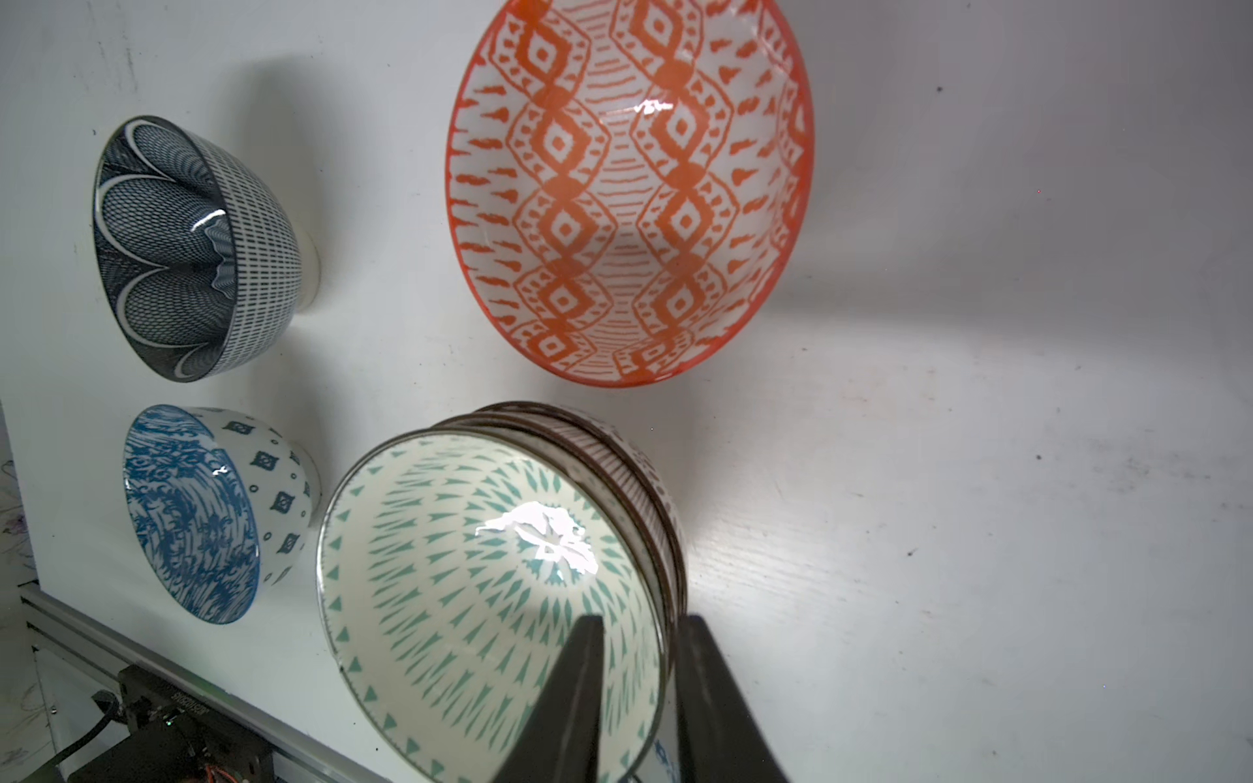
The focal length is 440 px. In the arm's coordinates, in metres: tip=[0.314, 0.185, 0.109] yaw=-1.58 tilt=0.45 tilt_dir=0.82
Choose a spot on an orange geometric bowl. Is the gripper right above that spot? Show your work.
Orange geometric bowl: pixel (633, 128)
Going straight down, the gripper lands at: (709, 476)
Gap right in the image ≈ -0.031 m
Gap up in the image ≈ 0.129 m
Image right, in the arm's axes = (cos(yaw), sin(yaw)) = (cos(-1.58), sin(-1.58)) = (-0.009, -1.000)
Image up, in the arm's axes = (-sin(yaw), cos(yaw)) = (1.000, -0.009)
Move = gap right · image right + gap up · image up = -0.031 · (-0.009, -1.000) + 0.129 · (1.000, -0.009) = (0.129, 0.030) m
Goal = tip + move = (0.314, 0.185) + (0.129, 0.030) = (0.443, 0.215) m
Distance to move = √(0.129² + 0.030²) = 0.132 m
Lined up (within 0.02 m)? 0.132 ≥ 0.02, so no
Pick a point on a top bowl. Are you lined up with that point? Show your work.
Top bowl: pixel (198, 254)
Going straight down, the gripper lands at: (709, 476)
Gap right in the image ≈ -0.287 m
Gap up in the image ≈ 0.093 m
Image right, in the arm's axes = (cos(yaw), sin(yaw)) = (cos(-1.58), sin(-1.58)) = (-0.009, -1.000)
Image up, in the arm's axes = (-sin(yaw), cos(yaw)) = (1.000, -0.009)
Move = gap right · image right + gap up · image up = -0.287 · (-0.009, -1.000) + 0.093 · (1.000, -0.009) = (0.096, 0.286) m
Goal = tip + move = (0.314, 0.185) + (0.096, 0.286) = (0.410, 0.471) m
Distance to move = √(0.096² + 0.286²) = 0.302 m
Lined up (within 0.02 m)? 0.302 ≥ 0.02, so no
